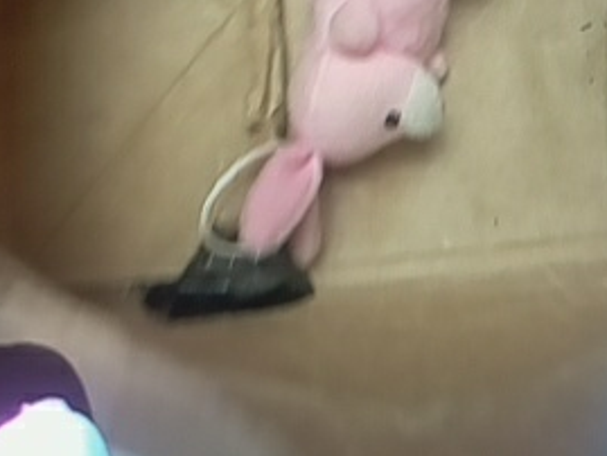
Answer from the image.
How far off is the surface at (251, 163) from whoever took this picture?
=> The camera is 199 mm from the surface at (251, 163).
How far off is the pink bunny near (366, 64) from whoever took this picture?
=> The camera is 185 mm from the pink bunny near (366, 64).
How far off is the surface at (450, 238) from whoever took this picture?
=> The camera is 222 mm from the surface at (450, 238).
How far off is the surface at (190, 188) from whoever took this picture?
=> The camera is 223 mm from the surface at (190, 188).
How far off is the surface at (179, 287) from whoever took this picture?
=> The camera is 222 mm from the surface at (179, 287).
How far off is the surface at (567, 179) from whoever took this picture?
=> The camera is 219 mm from the surface at (567, 179).
